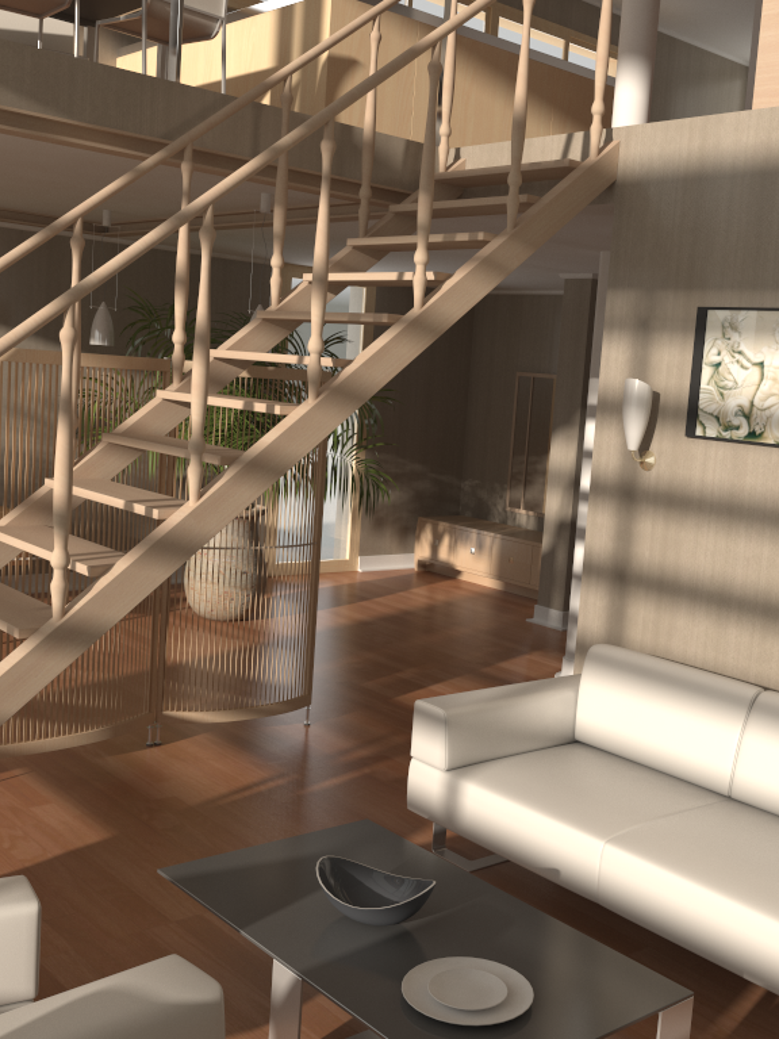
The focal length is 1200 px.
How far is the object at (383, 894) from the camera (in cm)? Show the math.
Edge pixels: (315, 870), (427, 898)
Physical size ~ 29.0 cm
Size in the image = sqrt((427 - 315)**2 + (898 - 870)**2) = 115 px
Depth = focal length * physical size / size in the image = 1200 * 29.0 / 115 = 302.6 cm
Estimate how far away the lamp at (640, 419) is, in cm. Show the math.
Edge pixels: (637, 378), (640, 468)
Physical size ~ 34.8 cm
Size in the image = sqrt((640 - 637)**2 + (468 - 378)**2) = 90 px
Depth = focal length * physical size / size in the image = 1200 * 34.8 / 90 = 464.0 cm
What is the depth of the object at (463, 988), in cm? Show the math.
Edge pixels: (428, 988), (507, 988)
Physical size ~ 17.7 cm
Size in the image = 507 - 428 = 79 px
Depth = focal length * physical size / size in the image = 1200 * 17.7 / 79 = 268.9 cm
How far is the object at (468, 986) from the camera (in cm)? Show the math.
Edge pixels: (401, 990), (533, 990)
Physical size ~ 29.3 cm
Size in the image = 533 - 401 = 132 px
Depth = focal length * physical size / size in the image = 1200 * 29.3 / 132 = 266.4 cm
